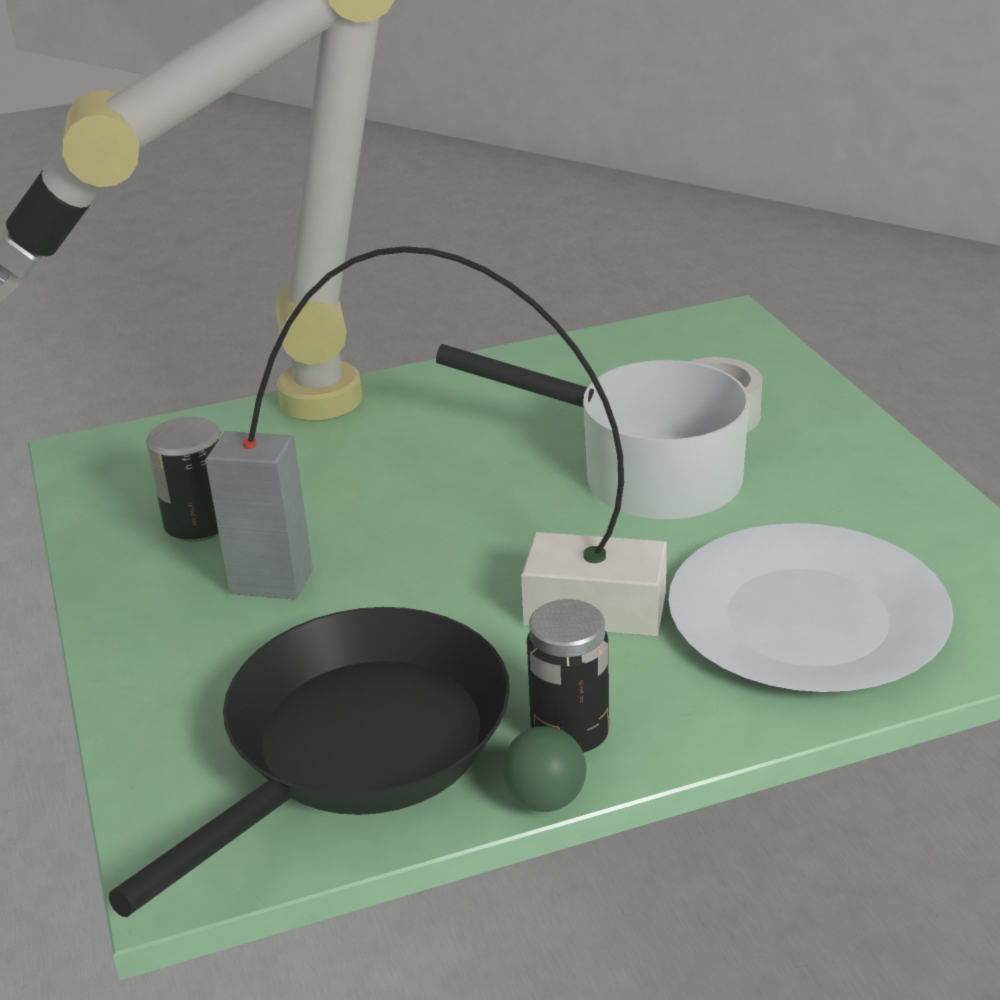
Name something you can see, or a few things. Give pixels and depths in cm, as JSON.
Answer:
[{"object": "pot", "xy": [648, 412], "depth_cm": 165.5}, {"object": "ball", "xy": [544, 769], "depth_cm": 115.8}]

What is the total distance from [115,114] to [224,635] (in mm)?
527

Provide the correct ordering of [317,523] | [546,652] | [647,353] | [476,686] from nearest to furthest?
[546,652]
[476,686]
[317,523]
[647,353]

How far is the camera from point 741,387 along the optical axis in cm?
156.6

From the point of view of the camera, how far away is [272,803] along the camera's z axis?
3.819 ft

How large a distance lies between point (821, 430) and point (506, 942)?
3.030ft

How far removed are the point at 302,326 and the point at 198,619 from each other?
1.309 feet

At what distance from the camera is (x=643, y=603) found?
53.46 inches

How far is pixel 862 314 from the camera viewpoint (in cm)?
375.6

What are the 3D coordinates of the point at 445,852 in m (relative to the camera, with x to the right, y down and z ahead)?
(-0.042, 0.273, 1.166)

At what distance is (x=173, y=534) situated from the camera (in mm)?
1543

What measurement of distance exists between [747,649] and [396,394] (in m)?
0.616

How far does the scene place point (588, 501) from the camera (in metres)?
1.572

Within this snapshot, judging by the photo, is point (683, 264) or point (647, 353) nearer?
point (647, 353)

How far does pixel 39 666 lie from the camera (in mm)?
2731

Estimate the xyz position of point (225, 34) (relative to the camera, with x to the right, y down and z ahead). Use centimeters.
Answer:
(-27.3, -46.4, 149.9)

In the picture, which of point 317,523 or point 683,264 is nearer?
point 317,523

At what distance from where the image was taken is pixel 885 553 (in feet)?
4.724
